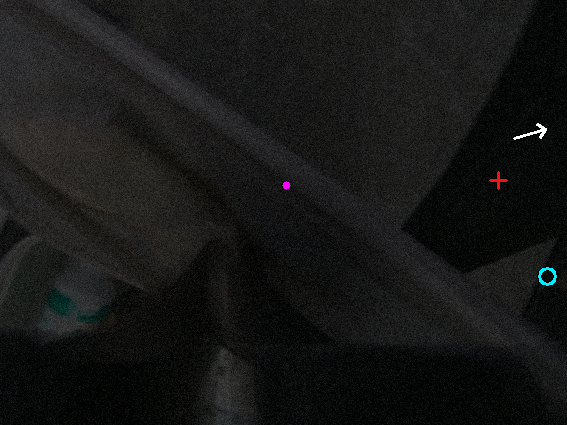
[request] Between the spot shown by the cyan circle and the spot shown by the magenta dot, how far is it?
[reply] The direct distance between the spot shown by the magenta dot and the spot shown by the cyan circle works out to 37.1 centimetres.
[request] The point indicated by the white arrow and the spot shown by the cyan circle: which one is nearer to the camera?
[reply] Of the point indicated by the white arrow and the spot shown by the cyan circle, the lower depth value goes to the point indicated by the white arrow.
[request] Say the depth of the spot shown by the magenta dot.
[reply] The spot shown by the magenta dot sits 9.6 centimetres from the camera.
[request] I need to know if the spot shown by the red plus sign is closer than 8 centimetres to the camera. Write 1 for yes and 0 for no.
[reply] 0
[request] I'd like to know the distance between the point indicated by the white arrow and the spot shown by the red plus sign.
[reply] The real-world distance between the point indicated by the white arrow and the spot shown by the red plus sign is approximately 1.4 centimetres.
